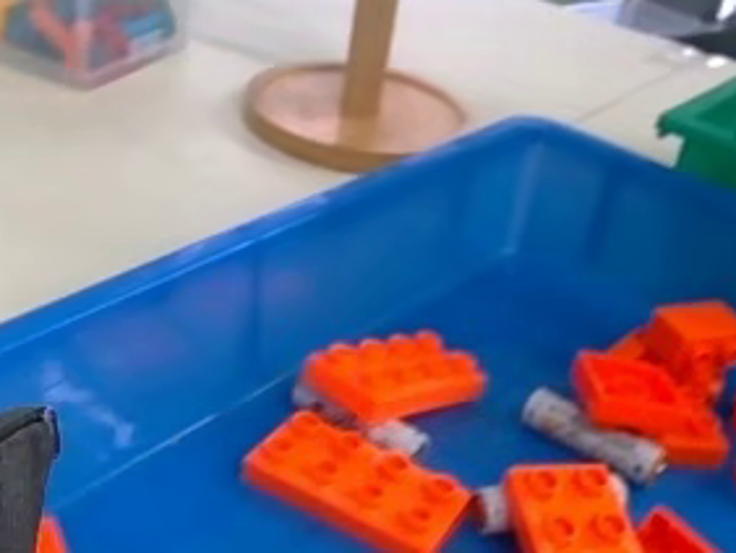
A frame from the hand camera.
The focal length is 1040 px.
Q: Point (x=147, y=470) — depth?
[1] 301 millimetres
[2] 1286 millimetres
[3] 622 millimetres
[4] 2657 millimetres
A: [1]
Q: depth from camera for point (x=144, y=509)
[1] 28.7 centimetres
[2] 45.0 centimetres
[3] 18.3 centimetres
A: [1]
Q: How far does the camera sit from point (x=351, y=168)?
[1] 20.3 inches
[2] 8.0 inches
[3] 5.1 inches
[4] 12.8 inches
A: [1]
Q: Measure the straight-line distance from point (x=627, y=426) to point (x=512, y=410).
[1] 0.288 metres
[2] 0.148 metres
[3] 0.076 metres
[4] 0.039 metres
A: [4]
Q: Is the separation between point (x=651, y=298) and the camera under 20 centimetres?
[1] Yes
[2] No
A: [2]
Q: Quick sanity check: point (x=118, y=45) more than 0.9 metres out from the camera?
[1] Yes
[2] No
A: [2]
